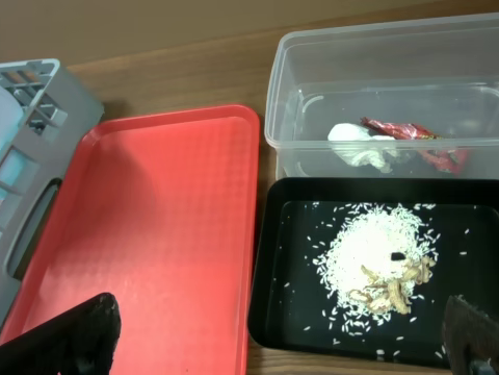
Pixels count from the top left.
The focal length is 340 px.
**Distance the end effector must still advance to draw level with the black tray at [495, 275] in cm? Answer in a sentence.**
Depth-wise, along the approach, the black tray at [495, 275] lies in front of the fingers by 20.1 cm.

**Depth estimate for the red wrapper at [448, 160], please. (in cm) Answer in a sentence.**
The z-distance from the camera to the red wrapper at [448, 160] is 34.2 cm.

**I need to center on the black tray at [495, 275]. Shift left or right? Answer in a sentence.**
From the hand's current position, the black tray at [495, 275] is to the right.

